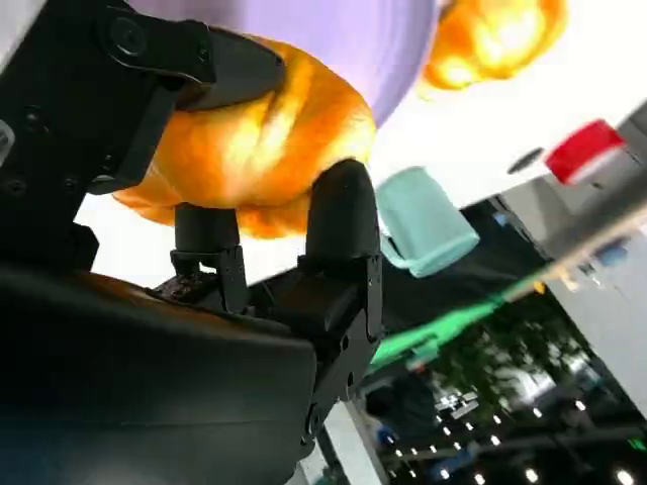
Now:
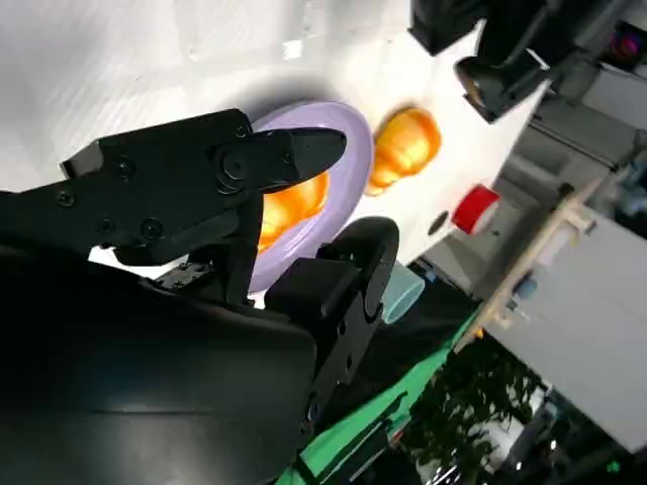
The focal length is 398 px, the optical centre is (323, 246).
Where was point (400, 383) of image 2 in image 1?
[432, 325]
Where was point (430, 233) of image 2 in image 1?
[510, 172]
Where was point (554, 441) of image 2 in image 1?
[580, 402]
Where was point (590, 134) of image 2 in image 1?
out of view
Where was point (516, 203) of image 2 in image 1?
[638, 156]
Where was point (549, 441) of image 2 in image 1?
[575, 400]
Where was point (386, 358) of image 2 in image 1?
[420, 298]
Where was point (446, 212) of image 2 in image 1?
[539, 150]
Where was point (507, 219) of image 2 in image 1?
[621, 173]
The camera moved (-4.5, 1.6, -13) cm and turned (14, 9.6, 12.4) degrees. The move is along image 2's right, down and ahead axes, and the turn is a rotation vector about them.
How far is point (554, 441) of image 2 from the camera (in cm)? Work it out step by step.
In image 1: (580, 402)
Lens distortion: small
With the camera's turn undone = (580, 402) rotated by (-14, -9.6, -12.4) degrees = (554, 448)
Parallax in y = 448 - 441 = 7 px, too small to triangulate
Depth by eye ~ 450.0 cm
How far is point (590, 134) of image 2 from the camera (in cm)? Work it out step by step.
In image 1: out of view, so can't triangulate
Depth by eye ~ 174.5 cm
